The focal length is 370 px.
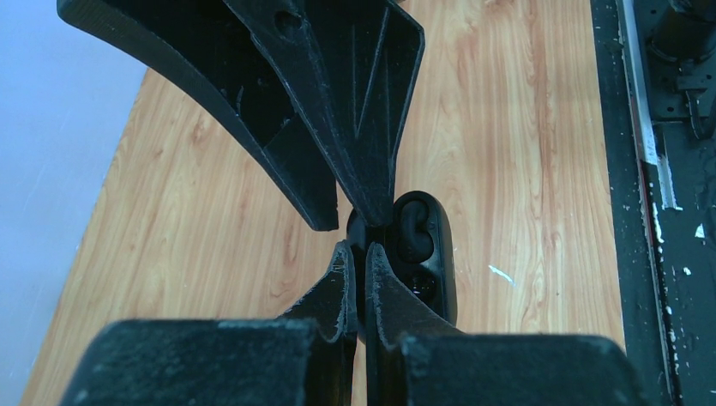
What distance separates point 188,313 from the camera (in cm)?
46.9

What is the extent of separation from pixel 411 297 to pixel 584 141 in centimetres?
42.0

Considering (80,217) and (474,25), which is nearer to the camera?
(474,25)

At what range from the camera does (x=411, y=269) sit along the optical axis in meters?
0.151

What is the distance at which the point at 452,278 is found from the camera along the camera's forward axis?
0.518 feet

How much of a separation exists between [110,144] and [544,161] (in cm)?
64.0

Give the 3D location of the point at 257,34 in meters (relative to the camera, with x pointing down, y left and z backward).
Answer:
(-0.048, 0.029, -0.108)

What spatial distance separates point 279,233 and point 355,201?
35.8 centimetres

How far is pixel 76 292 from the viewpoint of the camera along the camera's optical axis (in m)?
0.525

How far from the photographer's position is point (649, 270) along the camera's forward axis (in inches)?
14.18

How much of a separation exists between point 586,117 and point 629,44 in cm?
11.5

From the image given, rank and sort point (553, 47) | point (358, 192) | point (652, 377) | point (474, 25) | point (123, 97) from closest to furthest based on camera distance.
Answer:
point (358, 192)
point (652, 377)
point (553, 47)
point (474, 25)
point (123, 97)

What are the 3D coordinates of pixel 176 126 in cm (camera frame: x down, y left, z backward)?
(-12.1, 28.8, -59.4)

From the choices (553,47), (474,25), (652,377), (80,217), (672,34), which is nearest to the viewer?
(652,377)

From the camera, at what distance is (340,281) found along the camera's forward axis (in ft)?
0.340

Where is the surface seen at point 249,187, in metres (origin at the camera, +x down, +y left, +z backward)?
(-0.021, 0.149, -0.515)

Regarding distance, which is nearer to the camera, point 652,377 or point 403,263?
point 403,263

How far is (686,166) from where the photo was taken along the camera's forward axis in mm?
381

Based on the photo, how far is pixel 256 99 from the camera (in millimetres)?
142

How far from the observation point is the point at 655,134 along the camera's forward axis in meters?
0.402

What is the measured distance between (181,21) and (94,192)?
1.893ft

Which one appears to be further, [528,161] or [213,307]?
[213,307]

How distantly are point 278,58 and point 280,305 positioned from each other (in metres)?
0.376
